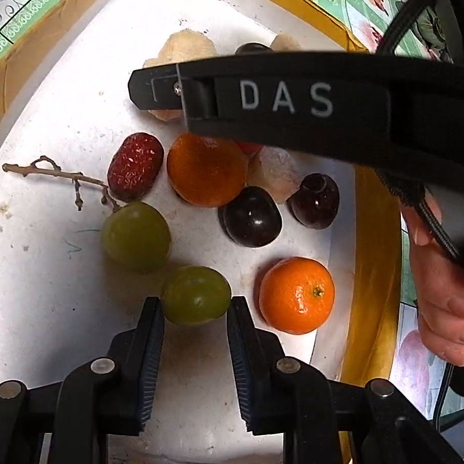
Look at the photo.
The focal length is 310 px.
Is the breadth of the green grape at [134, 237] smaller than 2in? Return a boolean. True
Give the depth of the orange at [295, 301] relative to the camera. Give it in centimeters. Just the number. 12.4
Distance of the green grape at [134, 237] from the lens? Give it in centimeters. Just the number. 11.1
